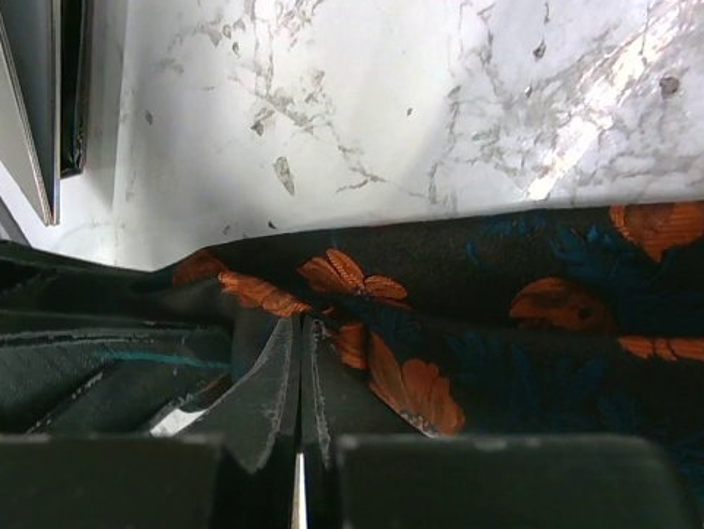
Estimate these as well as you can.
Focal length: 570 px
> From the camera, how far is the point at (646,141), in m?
0.096m
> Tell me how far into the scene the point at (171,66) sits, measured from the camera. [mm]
182mm
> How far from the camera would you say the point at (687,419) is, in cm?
10.2cm
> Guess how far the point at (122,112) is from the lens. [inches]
8.5in
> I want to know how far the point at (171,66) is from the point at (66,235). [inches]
6.7in
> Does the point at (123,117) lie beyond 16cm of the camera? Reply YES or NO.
YES
